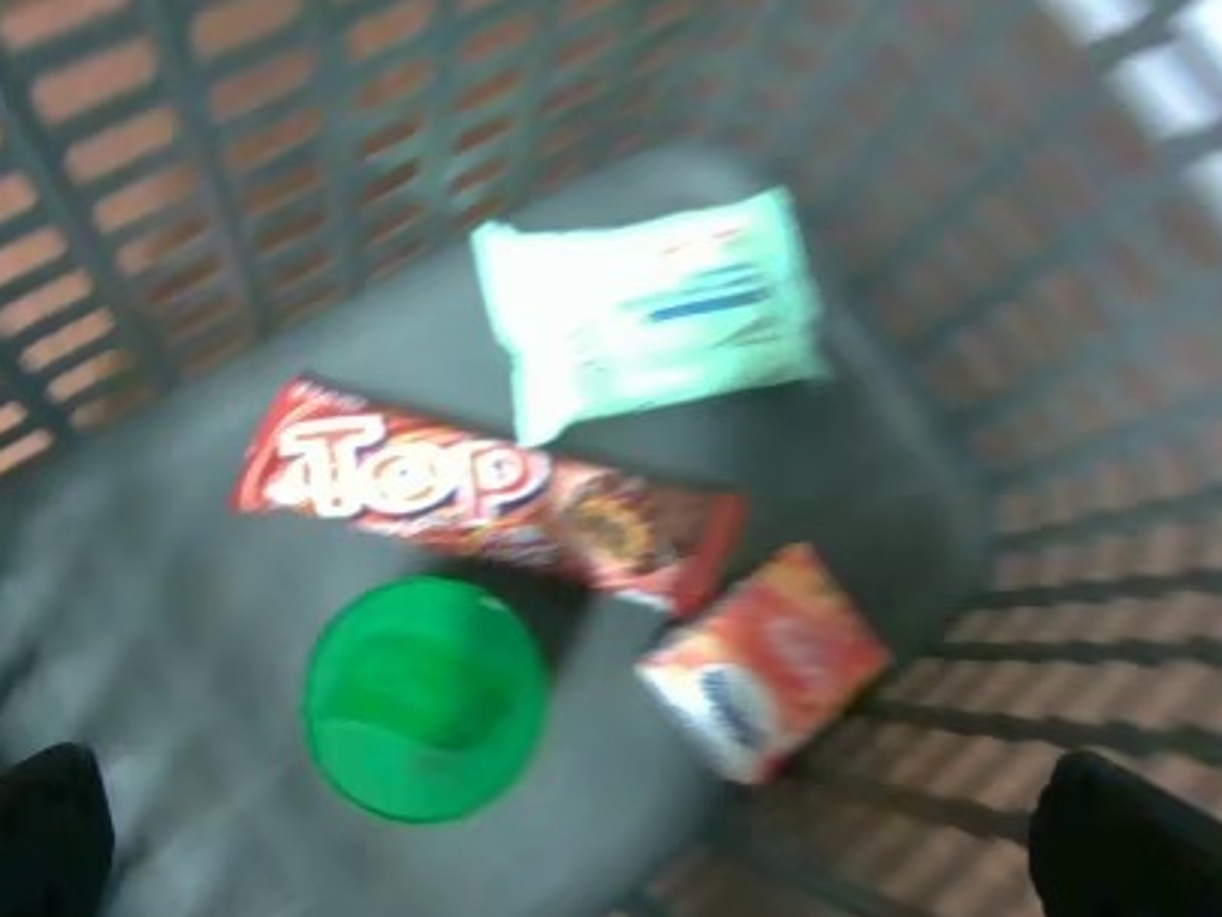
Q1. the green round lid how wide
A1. about 0.063 m

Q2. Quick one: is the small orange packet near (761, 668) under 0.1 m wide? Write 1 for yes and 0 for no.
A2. 1

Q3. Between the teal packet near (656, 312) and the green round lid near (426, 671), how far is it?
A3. about 0.176 m

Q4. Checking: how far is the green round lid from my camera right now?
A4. about 0.266 m

